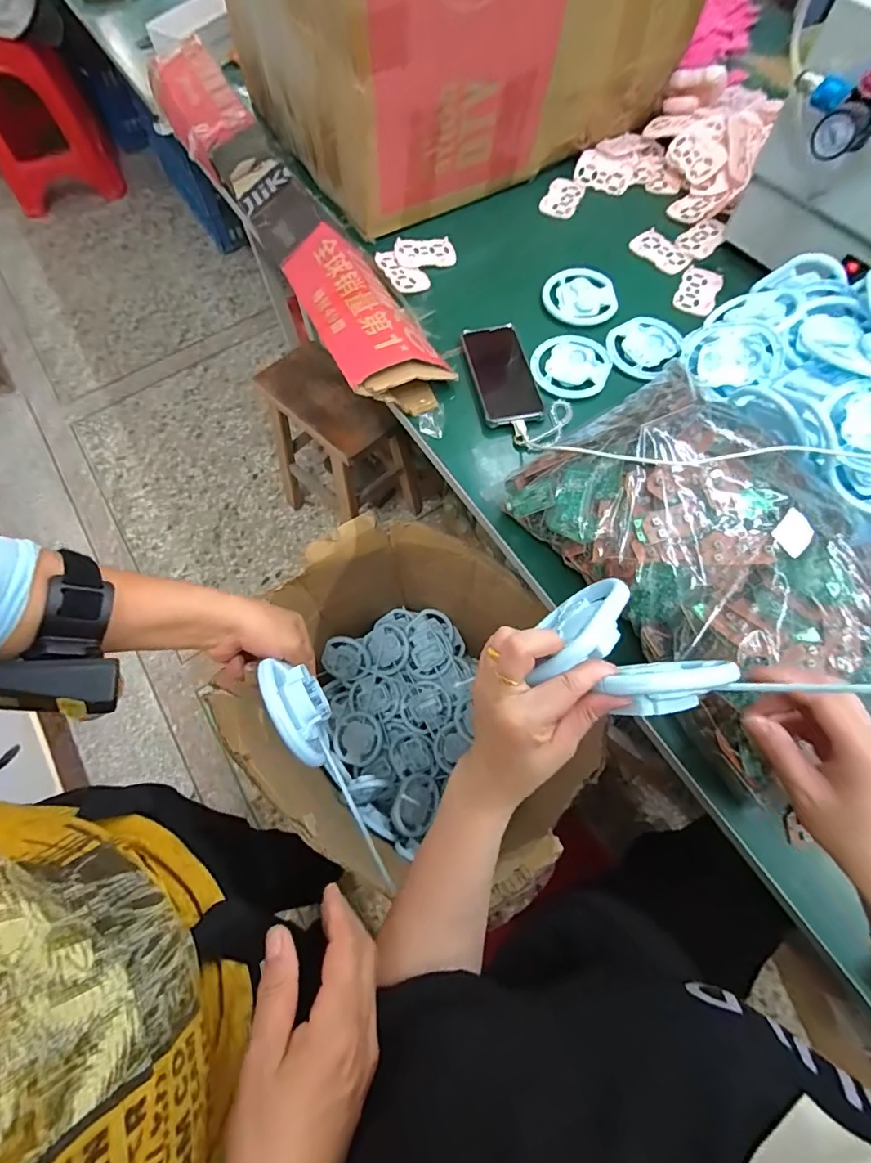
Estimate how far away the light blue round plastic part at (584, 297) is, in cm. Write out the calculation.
Edge pixels: (541, 299), (617, 299)
Actual size ≈ 11.2 cm
Size in the image = 617 - 541 = 76 px
Focal length ≈ 490 px
Distance from the camera = focal length * actual size / size in the image = 490 * 11.2 / 76 = 72.2 cm
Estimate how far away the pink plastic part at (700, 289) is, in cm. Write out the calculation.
Edge pixels: (706, 269), (688, 314)
Actual size ≈ 7.3 cm
Size in the image = sqrt((706 - 688)^2 + (314 - 269)^2) = 48 px
Distance from the camera = focal length * actual size / size in the image = 490 * 7.3 / 48 = 74.5 cm
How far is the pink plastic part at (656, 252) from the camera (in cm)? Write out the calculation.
Edge pixels: (635, 236), (685, 270)
Actual size ≈ 9.4 cm
Size in the image = sqrt((685 - 635)^2 + (270 - 236)^2) = 60 px
Distance from the camera = focal length * actual size / size in the image = 490 * 9.4 / 60 = 76.8 cm
